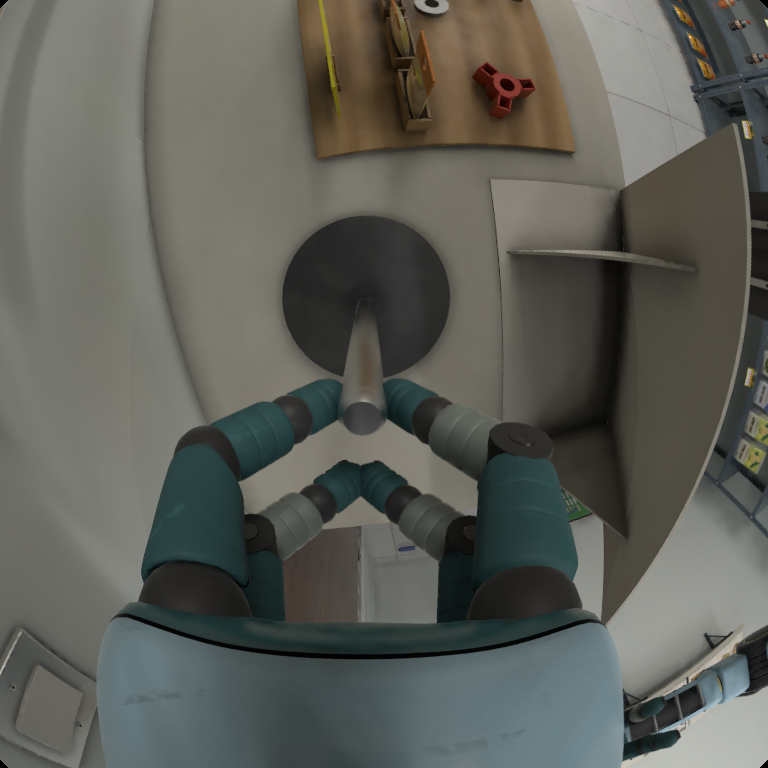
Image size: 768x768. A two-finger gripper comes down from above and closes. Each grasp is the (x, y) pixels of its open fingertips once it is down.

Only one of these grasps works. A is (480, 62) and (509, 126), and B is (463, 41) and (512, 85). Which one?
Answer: A

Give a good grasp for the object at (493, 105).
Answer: [[469, 66], [524, 108]]

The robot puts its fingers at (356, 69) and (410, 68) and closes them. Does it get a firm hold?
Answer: No

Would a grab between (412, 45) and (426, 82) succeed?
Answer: No

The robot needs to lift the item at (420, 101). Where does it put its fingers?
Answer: [[403, 63], [437, 74]]

